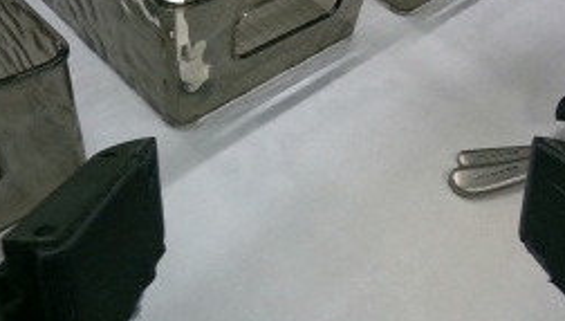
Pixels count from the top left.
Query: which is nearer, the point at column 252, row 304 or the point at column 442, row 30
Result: The point at column 252, row 304.
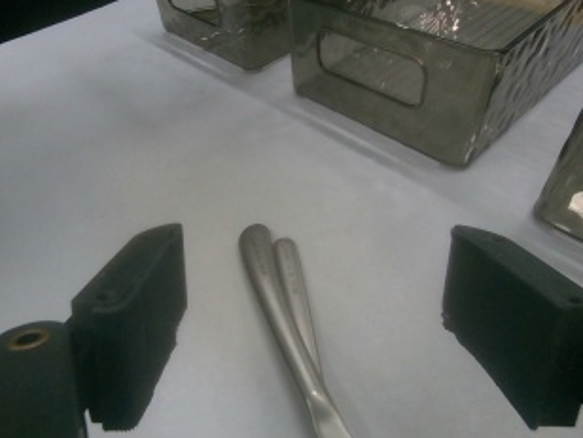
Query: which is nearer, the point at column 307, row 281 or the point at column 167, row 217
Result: The point at column 307, row 281.
